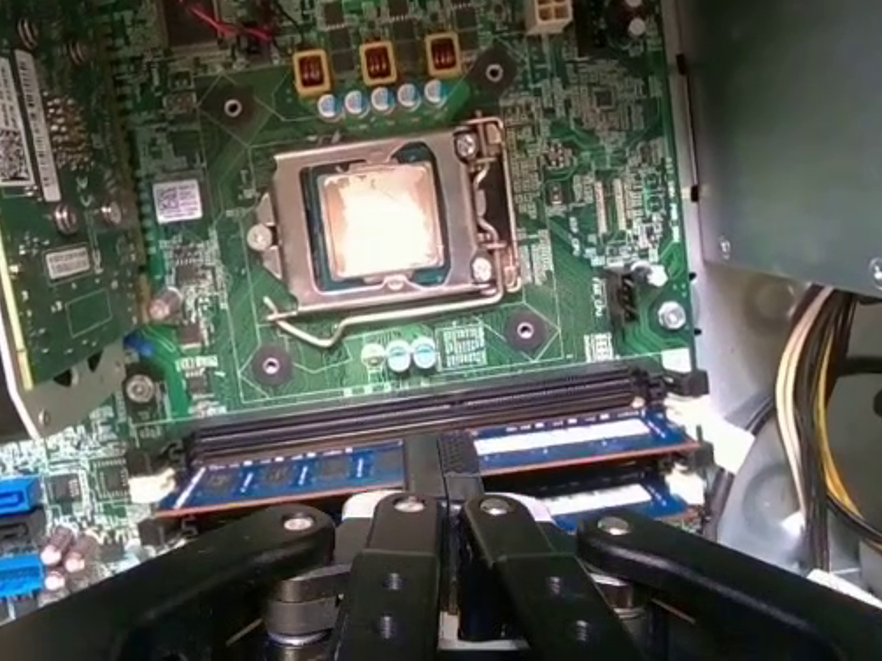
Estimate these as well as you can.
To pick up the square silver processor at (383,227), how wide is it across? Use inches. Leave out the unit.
1.3
